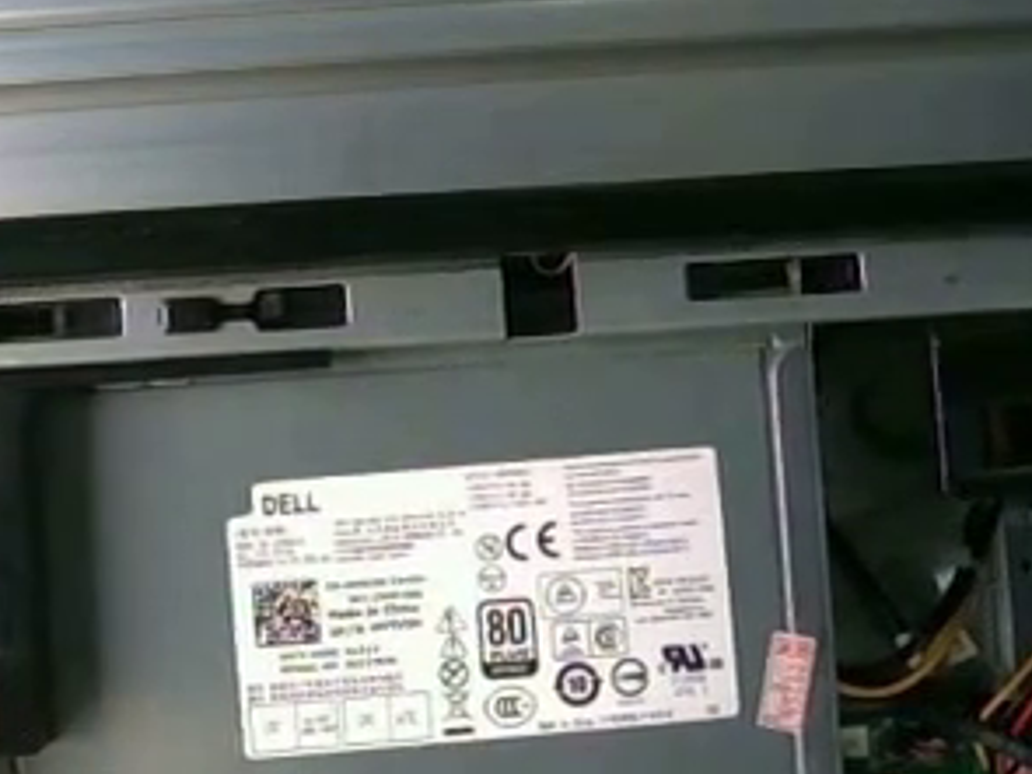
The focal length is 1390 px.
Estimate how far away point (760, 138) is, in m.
0.38
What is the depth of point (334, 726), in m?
0.21
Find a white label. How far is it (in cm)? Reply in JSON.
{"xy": [516, 597], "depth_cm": 21.6}
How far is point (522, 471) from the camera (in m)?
0.22
